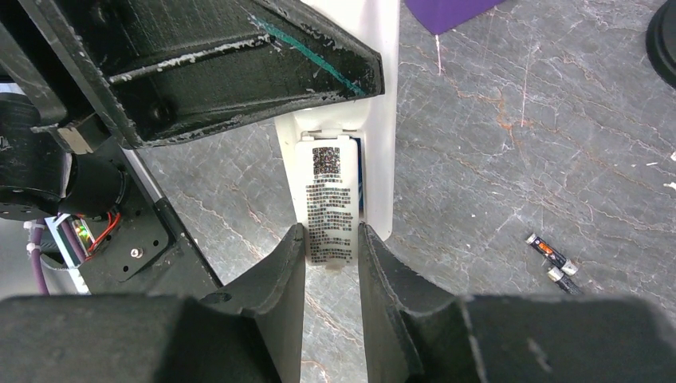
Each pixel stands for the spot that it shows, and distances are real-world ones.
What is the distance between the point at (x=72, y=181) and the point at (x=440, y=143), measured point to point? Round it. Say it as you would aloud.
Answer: Thirty-three centimetres.
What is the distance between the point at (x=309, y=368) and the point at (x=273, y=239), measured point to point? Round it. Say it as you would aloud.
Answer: Twelve centimetres.
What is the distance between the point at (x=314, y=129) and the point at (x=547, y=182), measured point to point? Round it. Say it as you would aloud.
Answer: Twenty-five centimetres.
